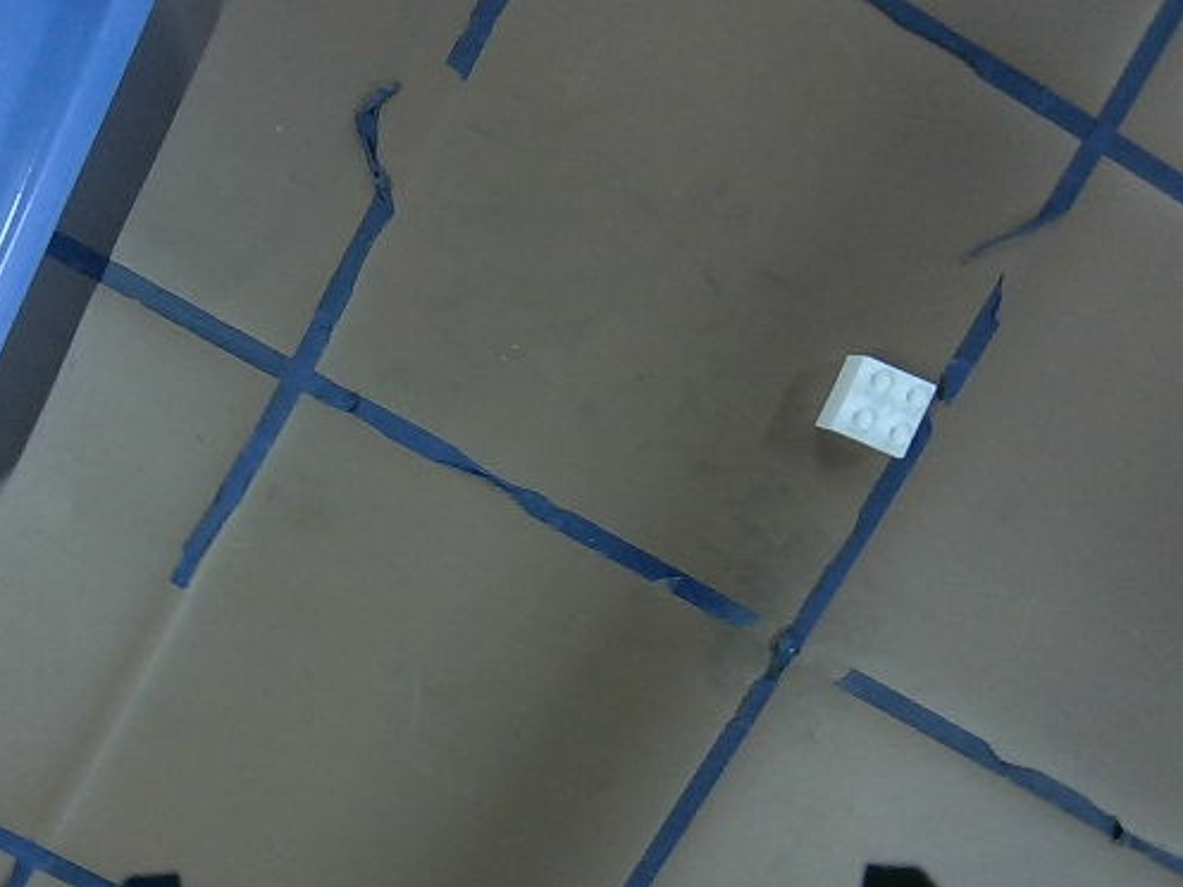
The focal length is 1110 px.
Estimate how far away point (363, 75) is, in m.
0.435
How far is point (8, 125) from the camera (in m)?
0.435
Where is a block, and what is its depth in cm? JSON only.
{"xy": [876, 401], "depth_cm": 43.8}
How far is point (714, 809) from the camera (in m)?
0.486
